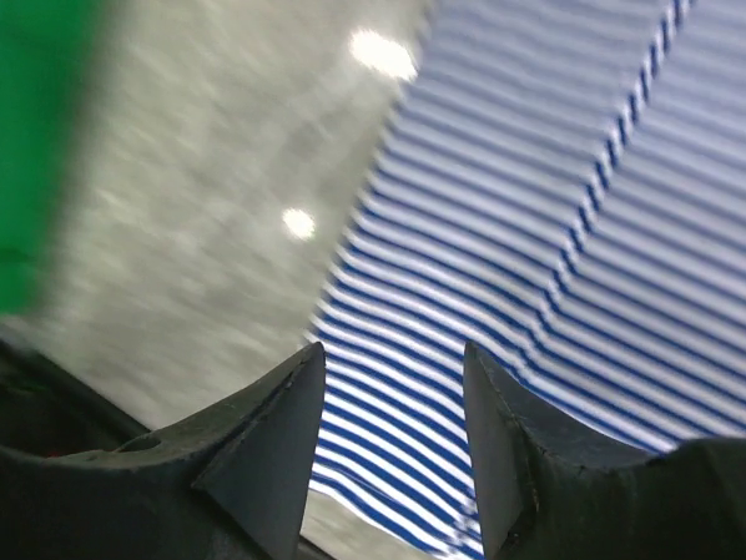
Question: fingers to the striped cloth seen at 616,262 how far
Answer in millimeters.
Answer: Around 126 mm

